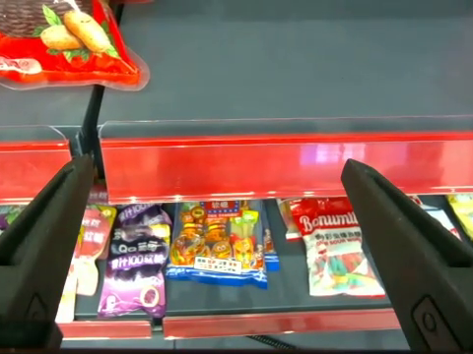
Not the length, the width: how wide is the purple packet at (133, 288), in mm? Around 89 mm across.
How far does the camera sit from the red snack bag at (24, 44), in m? It's roughly 0.193 m from the lens.
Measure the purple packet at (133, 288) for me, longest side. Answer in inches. About 5.2 in.
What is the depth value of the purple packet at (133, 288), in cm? Its depth is about 48.1 cm.
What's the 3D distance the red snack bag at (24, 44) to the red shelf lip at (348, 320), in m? About 0.521 m.
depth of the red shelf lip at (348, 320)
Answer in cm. That's 47.8 cm.
